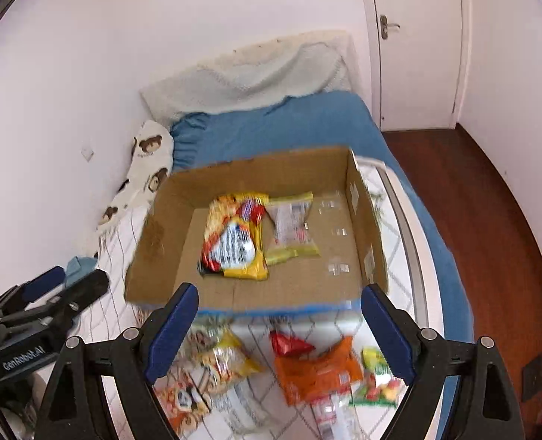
> What is the Euclidean distance between the small red packet near <288, 345> and the surface at <112, 203>? Answer in centimeters.
~124.0 cm
> Based on this photo, what's the distance between the biscuit packet near <180, 399> and the green sweet bag near <378, 384>? Answer in centimeters.
~29.4 cm
> How far back from the lens is the green sweet bag near <378, 384>? Answer in centimeters.
~22.3 cm
> How much farther from the camera is the surface at <375, 91> than the biscuit packet near <180, 399>? Answer in centimeters.
~102.4 cm
